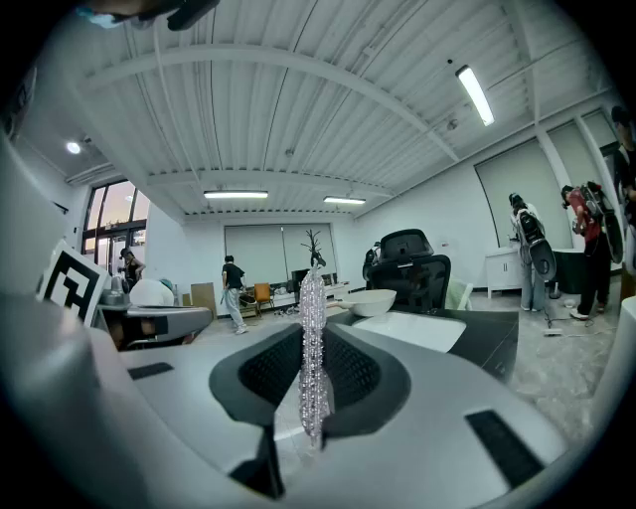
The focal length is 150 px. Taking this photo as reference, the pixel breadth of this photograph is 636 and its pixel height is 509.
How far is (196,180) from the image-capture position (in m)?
1.964

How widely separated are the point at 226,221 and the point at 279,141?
2986 mm

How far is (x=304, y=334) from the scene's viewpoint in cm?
9.8

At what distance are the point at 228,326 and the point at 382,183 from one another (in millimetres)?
4891

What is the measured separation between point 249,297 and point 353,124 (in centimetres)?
373.1

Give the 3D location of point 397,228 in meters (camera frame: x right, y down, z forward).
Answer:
(2.236, -0.630, 3.834)

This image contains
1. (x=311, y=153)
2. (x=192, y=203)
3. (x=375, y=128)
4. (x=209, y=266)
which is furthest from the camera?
(x=209, y=266)

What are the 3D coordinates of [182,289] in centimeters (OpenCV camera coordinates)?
(-351.9, 101.7, 307.8)

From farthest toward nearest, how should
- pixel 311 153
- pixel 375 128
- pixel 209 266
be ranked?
pixel 209 266 → pixel 311 153 → pixel 375 128

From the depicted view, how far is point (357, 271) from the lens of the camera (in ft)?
16.813

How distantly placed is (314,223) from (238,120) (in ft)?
12.457

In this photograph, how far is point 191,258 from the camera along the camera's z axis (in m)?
3.336

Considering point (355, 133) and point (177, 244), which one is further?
point (177, 244)

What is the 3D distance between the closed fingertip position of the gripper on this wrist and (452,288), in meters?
1.268

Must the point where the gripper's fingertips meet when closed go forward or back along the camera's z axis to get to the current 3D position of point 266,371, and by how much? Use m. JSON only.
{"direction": "back", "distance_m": 0.041}

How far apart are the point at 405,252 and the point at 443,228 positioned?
9.889ft

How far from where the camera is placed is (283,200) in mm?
3774

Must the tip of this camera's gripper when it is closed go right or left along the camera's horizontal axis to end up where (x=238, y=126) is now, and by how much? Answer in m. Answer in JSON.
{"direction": "left", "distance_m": 0.984}

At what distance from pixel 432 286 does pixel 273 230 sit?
4.349 metres

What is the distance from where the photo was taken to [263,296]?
3.732 m

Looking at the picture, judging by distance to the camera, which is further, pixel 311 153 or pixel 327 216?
pixel 327 216

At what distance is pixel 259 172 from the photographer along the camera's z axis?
2.434 metres

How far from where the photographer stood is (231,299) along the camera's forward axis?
2.607 meters

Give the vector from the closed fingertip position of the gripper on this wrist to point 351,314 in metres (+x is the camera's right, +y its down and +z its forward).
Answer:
(0.201, 0.309, 0.697)

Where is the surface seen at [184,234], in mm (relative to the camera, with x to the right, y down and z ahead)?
(-3661, -463, 3335)

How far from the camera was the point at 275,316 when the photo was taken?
10.893 feet
